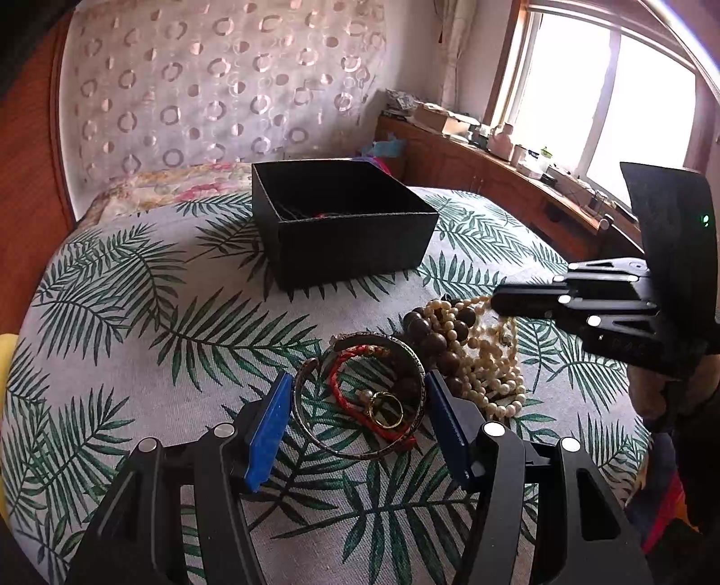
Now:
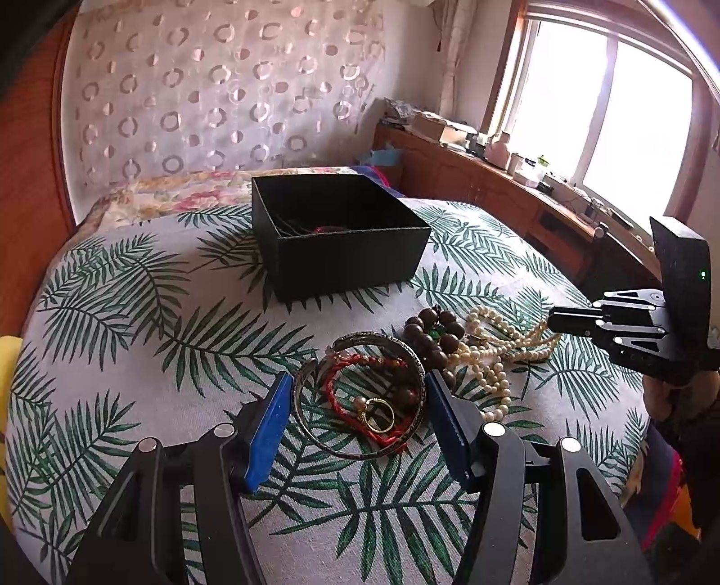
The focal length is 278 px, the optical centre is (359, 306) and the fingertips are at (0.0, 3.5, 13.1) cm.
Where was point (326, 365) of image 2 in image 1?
[330, 357]
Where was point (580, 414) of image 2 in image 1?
[591, 408]
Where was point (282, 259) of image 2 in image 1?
[283, 244]
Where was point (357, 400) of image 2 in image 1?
[364, 393]
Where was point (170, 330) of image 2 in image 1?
[166, 321]
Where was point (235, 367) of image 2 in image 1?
[234, 359]
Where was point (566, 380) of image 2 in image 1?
[576, 372]
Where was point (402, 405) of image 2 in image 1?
[410, 398]
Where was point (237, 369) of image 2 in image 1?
[235, 361]
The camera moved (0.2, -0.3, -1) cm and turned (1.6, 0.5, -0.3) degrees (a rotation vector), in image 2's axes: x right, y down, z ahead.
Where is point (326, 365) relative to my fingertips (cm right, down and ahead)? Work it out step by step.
Same point in image 1: (330, 357)
Lens distortion: small
With the camera's turn undone = (330, 357) rotated by (-1.6, -0.5, 0.3) degrees = (327, 365)
Parallax in x = 327 - 326 = 1 px, too small to triangulate
Depth ≈ 15.8 cm
Right of the camera = (x - centre x) × depth / focal length = (326 - 359) × 15.8 / 278 = -1.9 cm
Down from the camera = (y - centre y) × depth / focal length = (365 - 306) × 15.8 / 278 = 3.4 cm
Offset = (right, down, depth) - fingertips = (-1.9, 3.4, 15.8) - (0.0, 3.5, 13.1) = (-1.9, -0.1, 2.7) cm
Between the fingers? no
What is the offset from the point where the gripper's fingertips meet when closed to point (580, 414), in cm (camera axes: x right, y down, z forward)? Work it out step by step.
Same point in image 1: (591, 408)
Lens distortion: too large to triangulate
Depth ≈ 17.1 cm
Right of the camera ≈ 19.4 cm
Down from the camera ≈ 9.5 cm
Offset = (right, down, depth) - fingertips = (19.4, 9.5, 17.1) - (0.0, 3.5, 13.1) = (19.4, 6.0, 4.0) cm
Between the fingers? no
